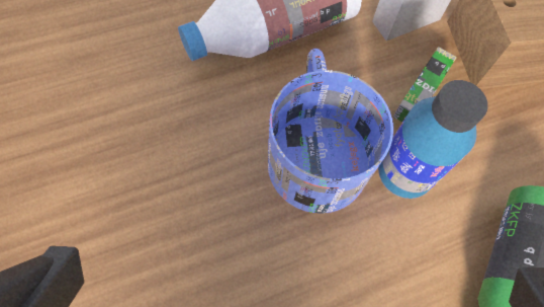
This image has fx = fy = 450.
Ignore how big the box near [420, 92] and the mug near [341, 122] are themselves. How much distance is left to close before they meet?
4.0 centimetres.
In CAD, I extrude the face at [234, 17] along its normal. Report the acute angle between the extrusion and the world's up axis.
37°.
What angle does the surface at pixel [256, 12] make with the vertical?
60°.
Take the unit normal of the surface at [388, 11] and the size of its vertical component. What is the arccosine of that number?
90°.
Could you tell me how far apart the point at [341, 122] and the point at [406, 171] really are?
7.8 centimetres.
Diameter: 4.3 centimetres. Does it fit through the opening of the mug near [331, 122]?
Yes.
